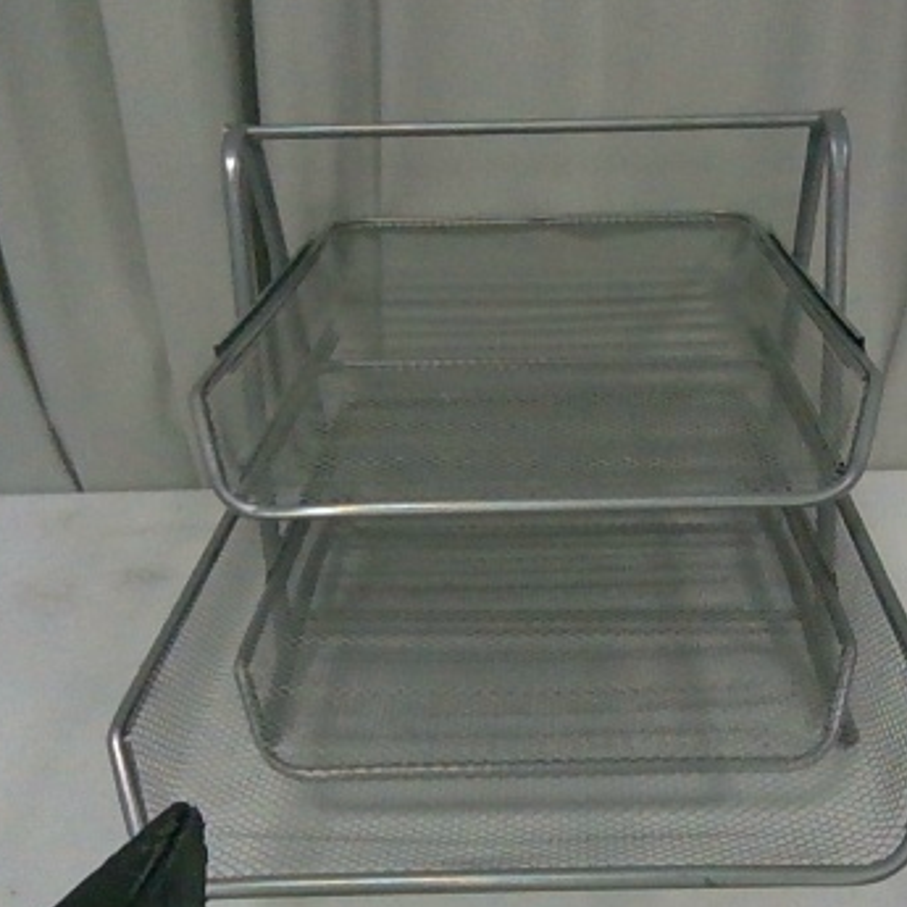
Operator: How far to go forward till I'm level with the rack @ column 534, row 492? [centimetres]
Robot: roughly 28.1cm
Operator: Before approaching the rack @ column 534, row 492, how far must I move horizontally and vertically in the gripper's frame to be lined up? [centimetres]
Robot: right by 0.1cm; down by 10.2cm
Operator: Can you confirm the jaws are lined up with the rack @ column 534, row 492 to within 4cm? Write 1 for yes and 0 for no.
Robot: 0
